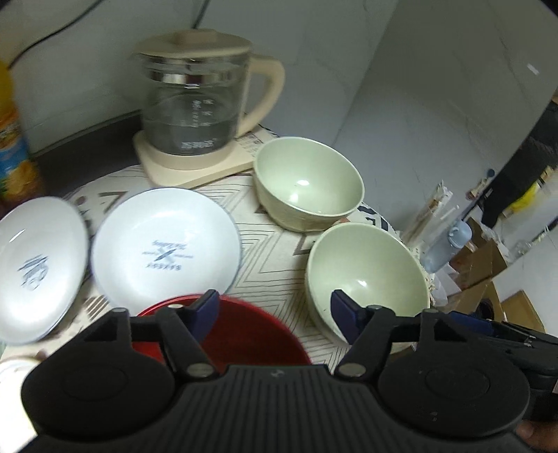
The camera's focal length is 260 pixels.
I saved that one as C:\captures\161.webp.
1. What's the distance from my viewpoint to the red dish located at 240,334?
Its depth is about 0.214 metres.
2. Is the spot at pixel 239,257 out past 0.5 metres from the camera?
No.
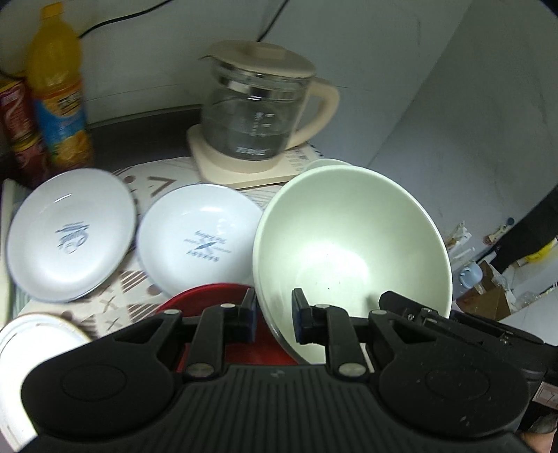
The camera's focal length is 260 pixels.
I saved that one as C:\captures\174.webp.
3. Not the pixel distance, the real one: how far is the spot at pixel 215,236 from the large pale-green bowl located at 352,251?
My estimate is 0.202 metres.
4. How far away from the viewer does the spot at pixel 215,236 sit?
0.346 metres, roughly.
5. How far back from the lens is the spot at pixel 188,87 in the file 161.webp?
Approximately 0.262 metres.
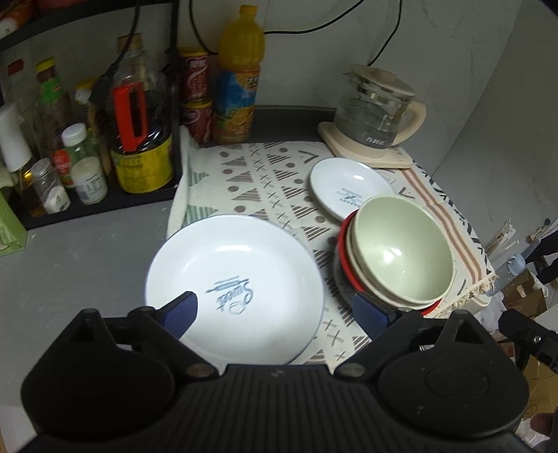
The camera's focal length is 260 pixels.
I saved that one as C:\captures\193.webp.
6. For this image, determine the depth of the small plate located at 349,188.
Estimated at 0.481 metres.
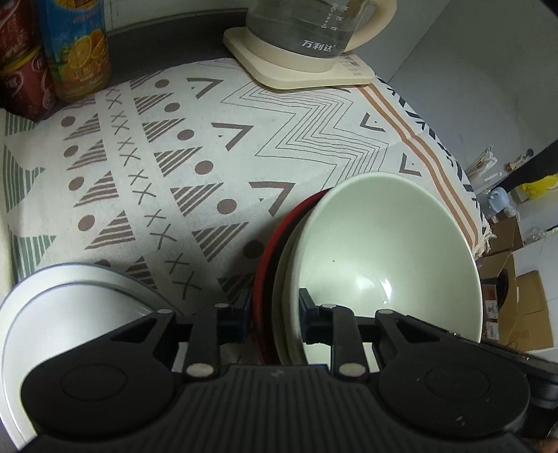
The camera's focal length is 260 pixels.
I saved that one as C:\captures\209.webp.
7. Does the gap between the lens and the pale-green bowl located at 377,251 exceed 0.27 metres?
No.
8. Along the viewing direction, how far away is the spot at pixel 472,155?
0.730 metres from the camera.
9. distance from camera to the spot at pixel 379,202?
0.169 metres, roughly.
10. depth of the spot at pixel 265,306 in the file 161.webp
0.289 metres or so.
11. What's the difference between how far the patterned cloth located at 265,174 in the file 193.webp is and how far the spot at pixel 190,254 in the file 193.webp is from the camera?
Roughly 0.150 metres farther from the camera.
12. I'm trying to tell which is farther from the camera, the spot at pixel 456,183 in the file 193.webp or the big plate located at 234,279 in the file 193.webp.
That's the spot at pixel 456,183 in the file 193.webp.
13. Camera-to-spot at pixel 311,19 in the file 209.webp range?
Maybe 0.221 metres.
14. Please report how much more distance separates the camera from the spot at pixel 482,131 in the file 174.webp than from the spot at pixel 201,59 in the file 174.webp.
That's about 0.213 metres.
